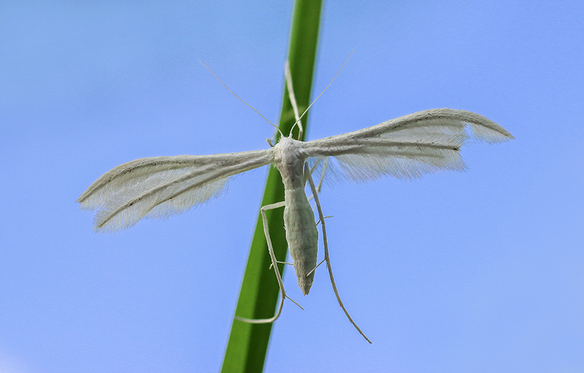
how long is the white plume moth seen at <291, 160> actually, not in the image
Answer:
At its longest, the white plume moth seen at <291, 160> measures roughly 0.027 meters.
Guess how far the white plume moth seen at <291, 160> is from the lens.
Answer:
The camera is separated from the white plume moth seen at <291, 160> by 0.025 meters.
